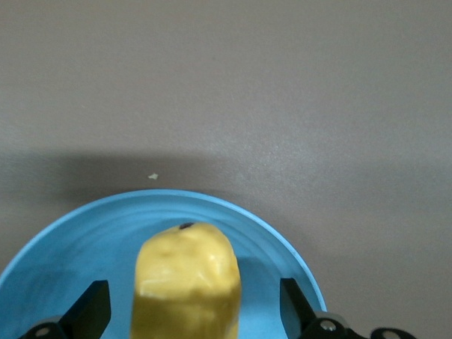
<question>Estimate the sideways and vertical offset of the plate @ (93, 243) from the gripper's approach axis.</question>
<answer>60 millimeters left, then 22 millimeters up</answer>
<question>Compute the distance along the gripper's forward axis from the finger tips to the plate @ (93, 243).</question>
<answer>9 millimeters</answer>
